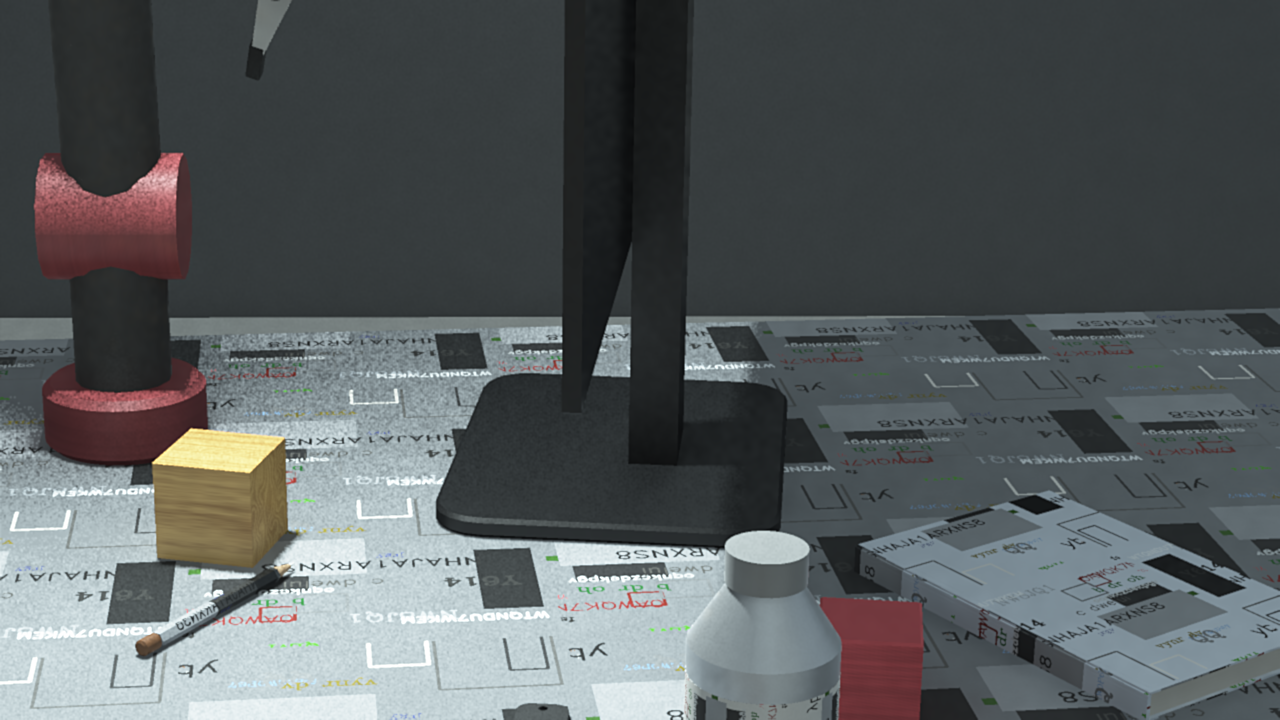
[request] Along the optical axis, what's the offset from the block located at (878, 657) to pixel (758, 500)? Use a full sentence.
[reply] The depth gap between the block located at (878, 657) and the farther pixel (758, 500) is 22.5 cm.
[request] Give the depth of the bottle located at (763, 639) relative to the camera. Tell me briefly.
[reply] The depth of the bottle located at (763, 639) is 84.3 cm.
[request] does pixel (334, 684) exceed 170 cm in distance from the camera
[reply] No
[request] What's the z-distance of pixel (603, 696) from the camera? Tell me briefly.
[reply] Measured from the camera, pixel (603, 696) is 100.3 cm away.
[request] Estimate the distance between the camera and the cube located at (220, 497). Use a full sentence.
[reply] The scene depth at the cube located at (220, 497) is 111.4 cm.
[request] distance from camera to pixel (757, 219)? Tell me briefly.
[reply] The z-distance from the camera to pixel (757, 219) is 377.3 cm.
